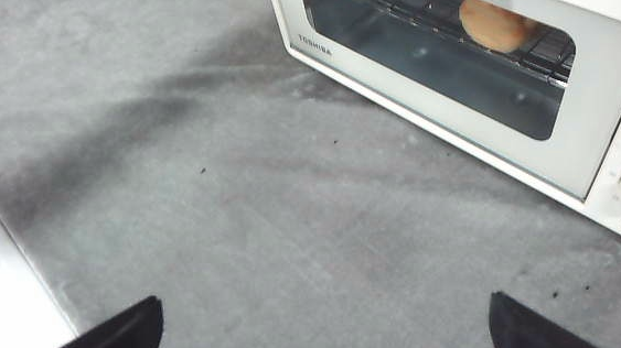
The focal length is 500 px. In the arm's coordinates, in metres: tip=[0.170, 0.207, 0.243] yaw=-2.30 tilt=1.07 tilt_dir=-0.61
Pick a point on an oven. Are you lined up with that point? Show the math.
Oven: at (581, 94)
Where the gripper would land if lowered vertically: below the image
Offset right in the image ≈ 0.124 m
Offset up in the image ≈ 0.163 m
Image right, in the arm's axes = (cos(yaw), sin(yaw)) = (cos(-2.30), sin(-2.30)) = (-0.666, -0.746)
Image up, in the arm's axes = (-sin(yaw), cos(yaw)) = (0.746, -0.666)
Move = offset right * image right + offset up * image up = 0.124 * (-0.666, -0.746) + 0.163 * (0.746, -0.666) = (0.039, -0.201) m
New position = tip + move = (0.170, 0.207) + (0.039, -0.201) = (0.209, 0.006) m
Length of the move = sqrt(0.039^2 + (-0.201)^2) = 0.205 m
Lined up (within 0.02 m)? 0.205 >= 0.02, so no
